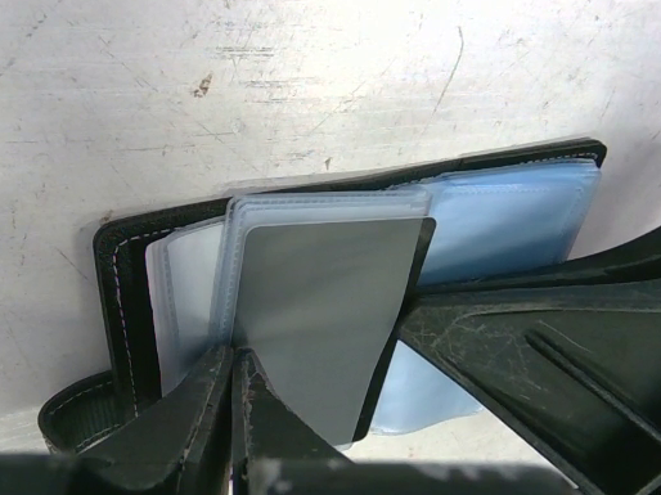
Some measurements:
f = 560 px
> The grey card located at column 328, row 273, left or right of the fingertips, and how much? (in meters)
right 0.025 meters
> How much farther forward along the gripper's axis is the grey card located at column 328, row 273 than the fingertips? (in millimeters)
16 millimeters
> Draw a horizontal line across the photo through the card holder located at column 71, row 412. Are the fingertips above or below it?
above
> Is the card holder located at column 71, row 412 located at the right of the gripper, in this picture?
no
